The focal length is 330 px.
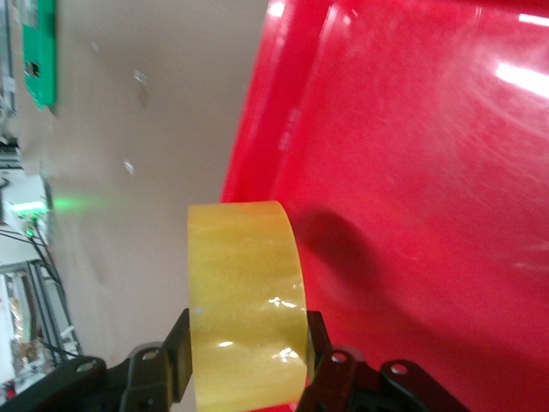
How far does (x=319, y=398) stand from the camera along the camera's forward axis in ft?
0.290

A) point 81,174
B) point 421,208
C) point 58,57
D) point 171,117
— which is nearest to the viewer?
point 421,208

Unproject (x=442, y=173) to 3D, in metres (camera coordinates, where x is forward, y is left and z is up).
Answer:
(0.160, -0.080, 0.016)

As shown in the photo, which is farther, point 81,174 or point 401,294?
point 81,174

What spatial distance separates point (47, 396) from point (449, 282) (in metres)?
0.166

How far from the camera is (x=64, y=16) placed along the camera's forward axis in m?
0.682

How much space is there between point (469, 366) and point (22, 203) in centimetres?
117.7

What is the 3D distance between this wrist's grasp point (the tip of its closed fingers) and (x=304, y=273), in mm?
79

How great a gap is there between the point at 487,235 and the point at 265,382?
11.5 centimetres

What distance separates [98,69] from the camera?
549 mm

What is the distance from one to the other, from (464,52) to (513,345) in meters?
0.132

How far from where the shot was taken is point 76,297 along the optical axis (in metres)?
0.867

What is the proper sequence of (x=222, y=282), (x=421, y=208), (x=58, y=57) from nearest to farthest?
(x=222, y=282) < (x=421, y=208) < (x=58, y=57)

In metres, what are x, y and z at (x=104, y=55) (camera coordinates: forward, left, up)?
(0.521, 0.273, 0.241)

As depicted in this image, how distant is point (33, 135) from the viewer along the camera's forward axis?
3.837 feet

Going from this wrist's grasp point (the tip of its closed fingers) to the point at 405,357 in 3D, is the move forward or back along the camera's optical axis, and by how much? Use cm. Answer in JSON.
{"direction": "forward", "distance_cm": 1.9}

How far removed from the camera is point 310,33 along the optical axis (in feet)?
0.663

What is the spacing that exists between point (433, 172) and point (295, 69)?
108 mm

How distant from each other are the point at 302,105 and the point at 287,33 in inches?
1.75

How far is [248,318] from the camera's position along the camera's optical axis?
127 mm

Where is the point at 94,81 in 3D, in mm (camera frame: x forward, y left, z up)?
(572, 316, 220)

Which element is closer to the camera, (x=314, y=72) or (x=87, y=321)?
(x=314, y=72)

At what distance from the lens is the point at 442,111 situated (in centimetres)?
15.8

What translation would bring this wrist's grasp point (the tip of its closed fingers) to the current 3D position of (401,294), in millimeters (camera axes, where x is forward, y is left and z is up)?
(18, -80, 12)

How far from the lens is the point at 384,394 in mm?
102

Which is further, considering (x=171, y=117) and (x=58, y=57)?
(x=58, y=57)

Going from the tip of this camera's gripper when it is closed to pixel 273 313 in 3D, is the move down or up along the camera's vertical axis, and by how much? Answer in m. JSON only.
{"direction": "up", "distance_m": 0.018}
